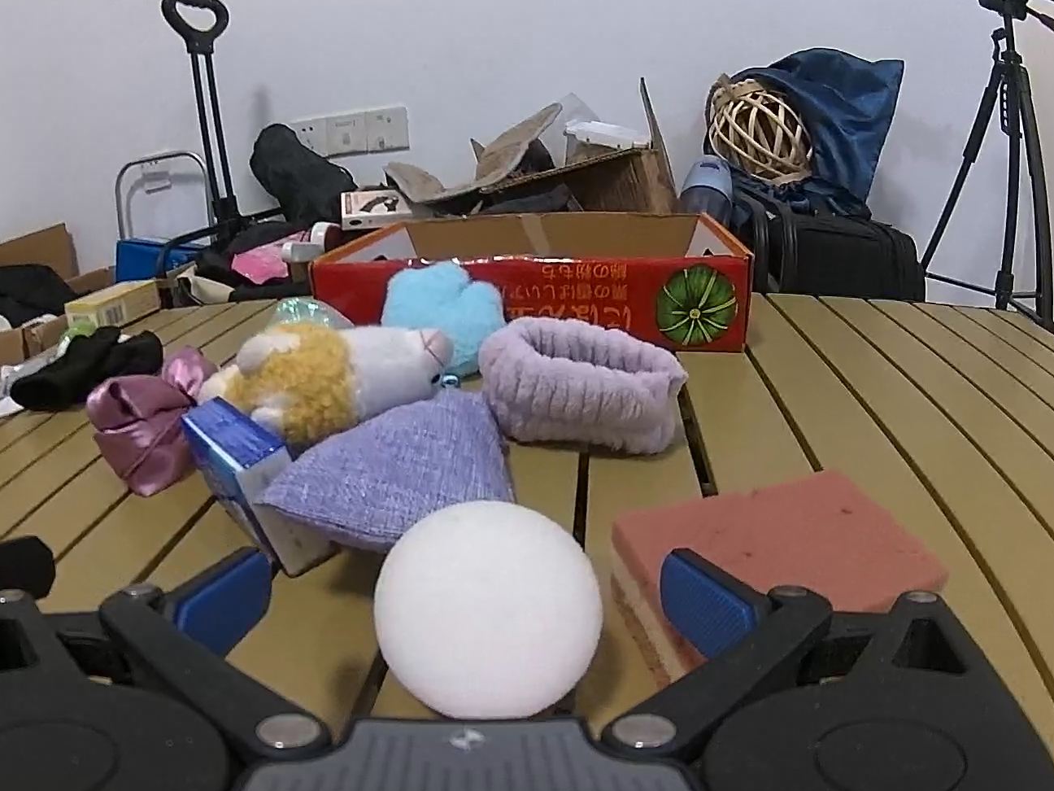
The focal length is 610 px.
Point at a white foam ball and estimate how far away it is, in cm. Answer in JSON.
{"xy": [489, 609], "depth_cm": 13.8}
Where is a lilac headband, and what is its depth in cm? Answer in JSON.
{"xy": [582, 394], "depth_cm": 27.8}
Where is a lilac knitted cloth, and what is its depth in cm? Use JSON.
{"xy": [387, 475], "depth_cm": 19.9}
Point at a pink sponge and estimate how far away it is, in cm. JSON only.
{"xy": [786, 548], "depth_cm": 16.7}
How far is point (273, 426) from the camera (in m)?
0.257
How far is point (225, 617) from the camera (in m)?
0.106
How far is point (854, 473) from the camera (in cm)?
25.4
